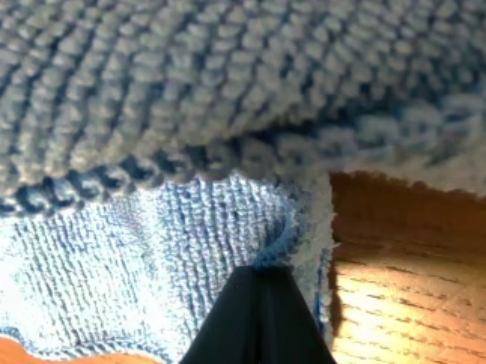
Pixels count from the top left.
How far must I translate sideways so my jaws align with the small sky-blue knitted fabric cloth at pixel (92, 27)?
Left: 12 mm.
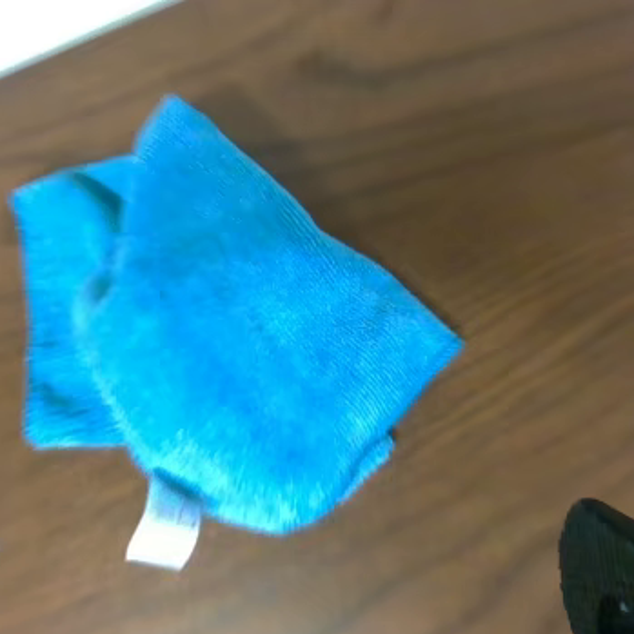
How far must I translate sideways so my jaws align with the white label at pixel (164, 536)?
Left: 38 mm.
